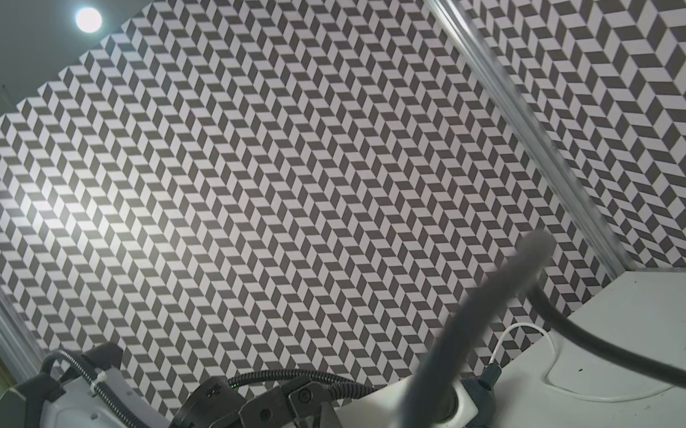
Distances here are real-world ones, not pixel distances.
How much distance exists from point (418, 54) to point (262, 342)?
0.596 m

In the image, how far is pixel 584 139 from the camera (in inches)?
24.60

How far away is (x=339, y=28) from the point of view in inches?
27.41

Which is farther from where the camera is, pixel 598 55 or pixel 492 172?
pixel 492 172

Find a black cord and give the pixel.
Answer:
(458, 356)

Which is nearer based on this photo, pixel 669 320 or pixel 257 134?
pixel 669 320

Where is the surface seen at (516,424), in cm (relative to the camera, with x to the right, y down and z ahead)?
(22.3, 25.6, 43.7)

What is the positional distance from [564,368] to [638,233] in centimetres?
29.3

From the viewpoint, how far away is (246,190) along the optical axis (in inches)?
25.02

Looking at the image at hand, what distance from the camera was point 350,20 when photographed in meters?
0.700

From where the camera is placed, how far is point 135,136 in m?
0.622

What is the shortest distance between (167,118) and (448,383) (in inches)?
27.56

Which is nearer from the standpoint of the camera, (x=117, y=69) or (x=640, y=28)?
(x=640, y=28)

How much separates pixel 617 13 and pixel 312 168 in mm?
456

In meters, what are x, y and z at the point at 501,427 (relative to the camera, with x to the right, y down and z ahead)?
(0.210, 0.268, 0.448)

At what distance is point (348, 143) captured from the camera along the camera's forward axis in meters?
0.671

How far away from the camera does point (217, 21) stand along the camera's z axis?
670 mm

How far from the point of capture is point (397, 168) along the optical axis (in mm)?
677
